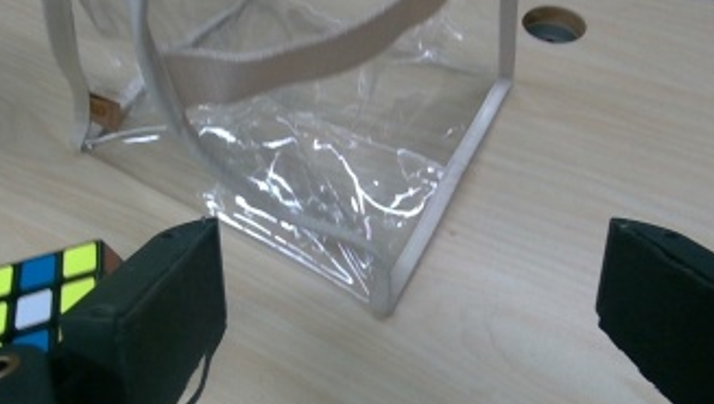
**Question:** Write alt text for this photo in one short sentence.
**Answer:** A clear plastic bag with pale trim sits on a light wooden surface near a colourful puzzle cube, with dark gripper fingers on either side.

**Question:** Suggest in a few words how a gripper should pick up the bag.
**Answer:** Grip it gently by a strap.

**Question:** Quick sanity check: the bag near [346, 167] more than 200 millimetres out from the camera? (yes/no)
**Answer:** Yes

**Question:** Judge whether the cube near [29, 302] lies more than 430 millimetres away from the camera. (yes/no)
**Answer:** No

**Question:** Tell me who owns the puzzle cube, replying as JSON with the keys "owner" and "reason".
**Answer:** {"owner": null, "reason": "The photo can't show who owns it."}

